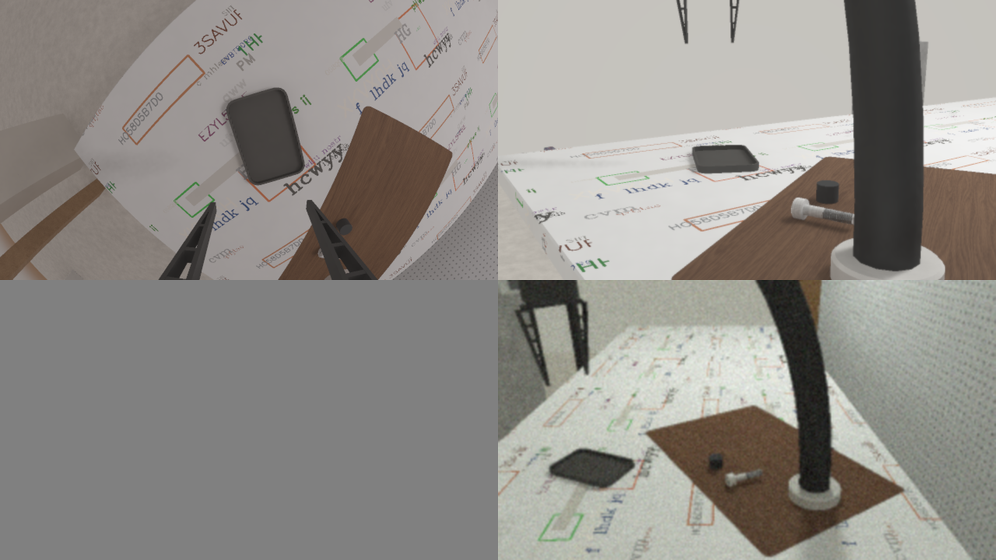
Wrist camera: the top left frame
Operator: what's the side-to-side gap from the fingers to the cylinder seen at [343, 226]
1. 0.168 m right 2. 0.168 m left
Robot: 1
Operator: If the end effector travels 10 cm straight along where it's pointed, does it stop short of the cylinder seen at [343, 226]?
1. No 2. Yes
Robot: 2
